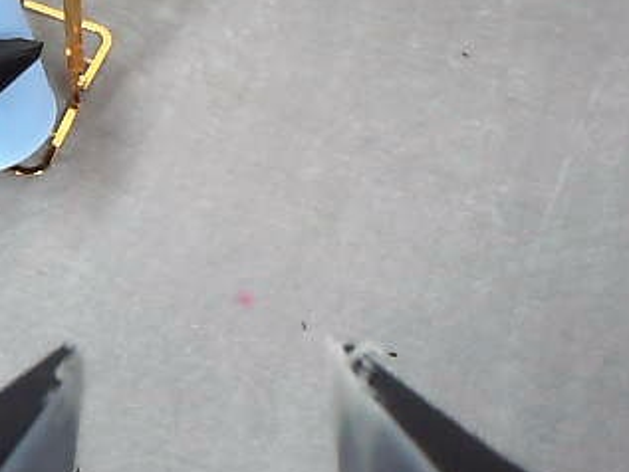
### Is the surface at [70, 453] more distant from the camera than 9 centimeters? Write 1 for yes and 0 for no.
1

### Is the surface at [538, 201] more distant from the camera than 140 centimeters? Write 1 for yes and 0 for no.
0

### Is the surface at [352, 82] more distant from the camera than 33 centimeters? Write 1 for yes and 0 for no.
1

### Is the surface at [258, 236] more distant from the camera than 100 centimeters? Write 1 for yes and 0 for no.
0

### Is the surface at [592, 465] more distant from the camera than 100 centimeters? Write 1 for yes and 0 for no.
0

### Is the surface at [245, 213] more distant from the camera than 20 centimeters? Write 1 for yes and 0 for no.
1

